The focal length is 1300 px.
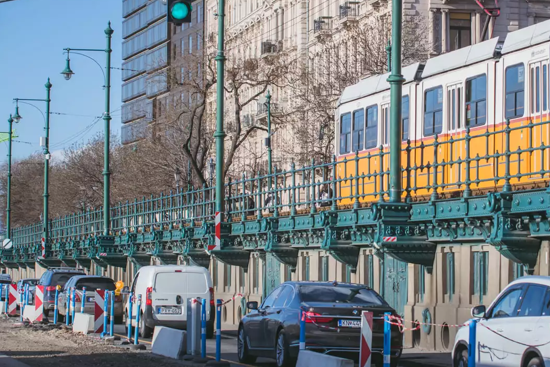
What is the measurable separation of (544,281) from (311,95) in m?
45.5

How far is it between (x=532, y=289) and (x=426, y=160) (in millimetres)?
14888

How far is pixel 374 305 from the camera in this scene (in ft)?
70.1

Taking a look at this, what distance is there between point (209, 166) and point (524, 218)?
49.5 metres

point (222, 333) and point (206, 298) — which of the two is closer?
point (206, 298)

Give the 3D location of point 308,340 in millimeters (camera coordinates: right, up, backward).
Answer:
(530, -2489, -20636)

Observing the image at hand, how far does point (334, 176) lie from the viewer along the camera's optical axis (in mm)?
32254

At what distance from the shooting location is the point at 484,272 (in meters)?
26.4

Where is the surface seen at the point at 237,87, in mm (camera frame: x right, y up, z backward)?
(-1674, 4245, -57262)

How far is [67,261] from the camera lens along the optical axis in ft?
227

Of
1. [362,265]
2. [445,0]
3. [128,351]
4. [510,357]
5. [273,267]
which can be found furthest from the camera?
[445,0]

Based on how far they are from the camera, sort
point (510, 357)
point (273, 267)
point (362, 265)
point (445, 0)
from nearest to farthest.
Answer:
point (510, 357) → point (362, 265) → point (273, 267) → point (445, 0)

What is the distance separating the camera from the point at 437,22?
205 ft

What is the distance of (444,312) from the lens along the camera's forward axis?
91.6 ft

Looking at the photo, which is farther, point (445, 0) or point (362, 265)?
point (445, 0)

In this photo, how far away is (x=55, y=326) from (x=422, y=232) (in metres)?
13.4

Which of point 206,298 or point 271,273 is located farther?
point 271,273

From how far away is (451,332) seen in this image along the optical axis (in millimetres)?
27746

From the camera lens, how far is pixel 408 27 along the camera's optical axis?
58533mm

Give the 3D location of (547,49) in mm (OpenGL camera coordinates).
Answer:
(5425, 2663, -25501)

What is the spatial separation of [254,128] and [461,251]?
3445 centimetres

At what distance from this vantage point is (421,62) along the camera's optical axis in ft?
105

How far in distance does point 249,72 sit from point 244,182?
70.6 feet
